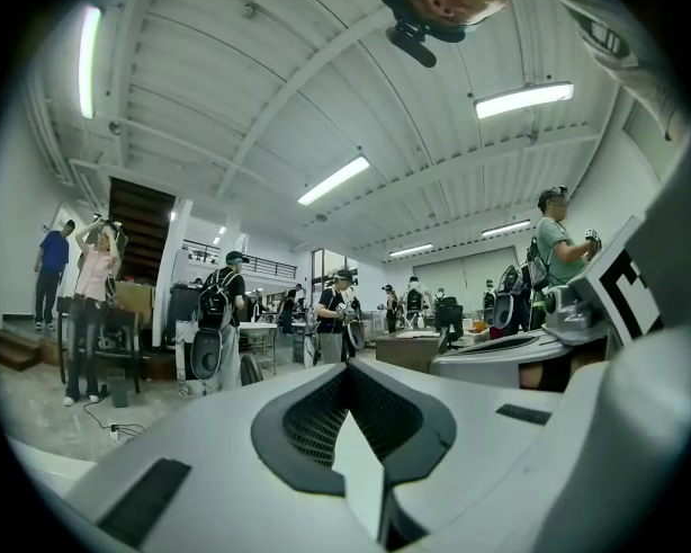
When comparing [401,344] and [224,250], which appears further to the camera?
[224,250]

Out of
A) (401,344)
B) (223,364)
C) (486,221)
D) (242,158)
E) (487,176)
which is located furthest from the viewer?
(486,221)

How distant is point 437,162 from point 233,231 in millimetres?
3256

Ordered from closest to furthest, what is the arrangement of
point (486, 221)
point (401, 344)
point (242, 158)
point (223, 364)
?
point (401, 344) < point (223, 364) < point (242, 158) < point (486, 221)

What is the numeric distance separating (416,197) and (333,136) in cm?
175.1

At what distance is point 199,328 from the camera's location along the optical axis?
1.209 metres

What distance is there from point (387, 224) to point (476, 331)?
11.852 ft

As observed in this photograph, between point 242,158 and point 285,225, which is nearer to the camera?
point 242,158

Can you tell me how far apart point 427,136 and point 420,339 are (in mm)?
2161

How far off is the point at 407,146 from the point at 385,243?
108.75 inches

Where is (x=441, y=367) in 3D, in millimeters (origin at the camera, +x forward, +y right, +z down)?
(115, 76, 73)

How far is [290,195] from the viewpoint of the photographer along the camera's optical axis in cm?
253.6

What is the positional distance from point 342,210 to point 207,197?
229.3 cm

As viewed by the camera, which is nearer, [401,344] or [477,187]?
[401,344]

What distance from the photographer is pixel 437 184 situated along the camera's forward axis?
2.289 m

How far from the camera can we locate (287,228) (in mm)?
3345

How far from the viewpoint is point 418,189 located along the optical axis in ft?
8.079

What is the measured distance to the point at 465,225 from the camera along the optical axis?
3.158m

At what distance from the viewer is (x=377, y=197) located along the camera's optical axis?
99.71 inches

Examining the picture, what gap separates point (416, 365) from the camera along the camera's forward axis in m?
1.015

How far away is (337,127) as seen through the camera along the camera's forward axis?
1.492m

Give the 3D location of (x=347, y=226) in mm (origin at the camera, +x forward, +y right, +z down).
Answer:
(3687, 35, -1107)

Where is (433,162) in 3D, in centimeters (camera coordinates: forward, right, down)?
(188.5, 119.9, -155.5)
